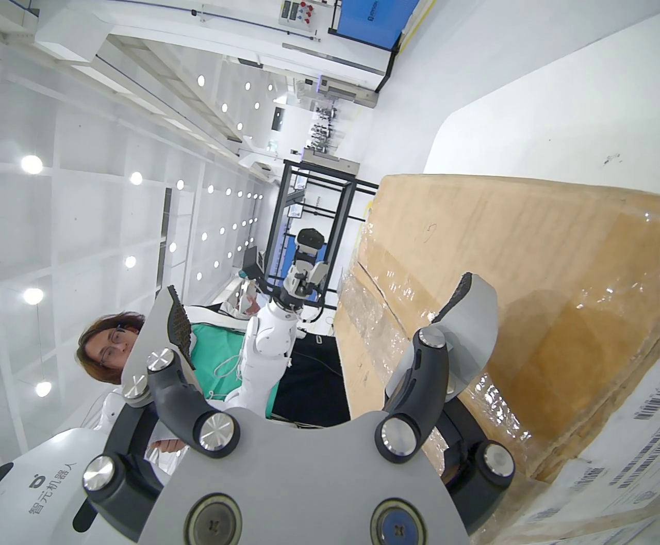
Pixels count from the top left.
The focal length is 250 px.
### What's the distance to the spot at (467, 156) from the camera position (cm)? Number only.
41.4

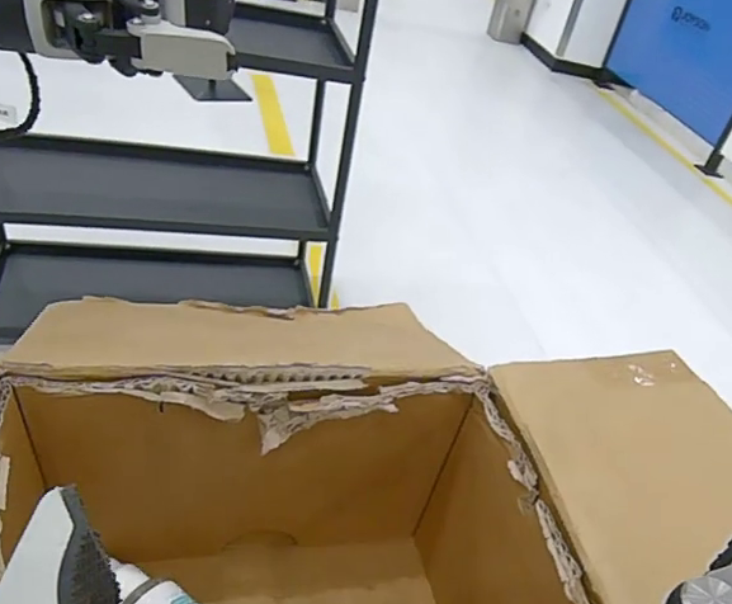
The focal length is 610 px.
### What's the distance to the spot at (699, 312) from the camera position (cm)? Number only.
207.3

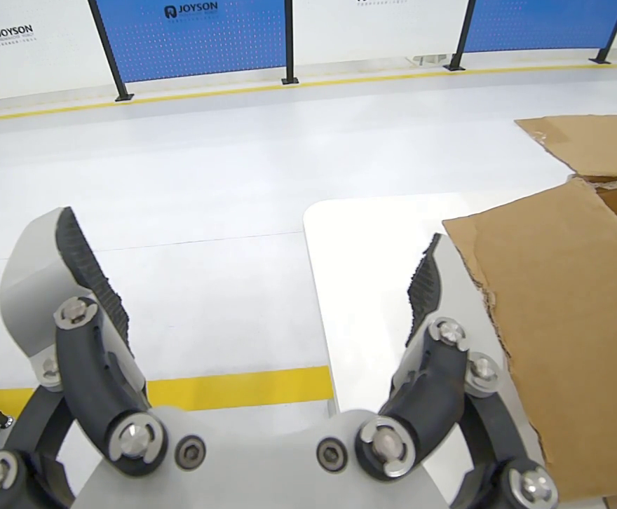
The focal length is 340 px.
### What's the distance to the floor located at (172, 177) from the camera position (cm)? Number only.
166.9

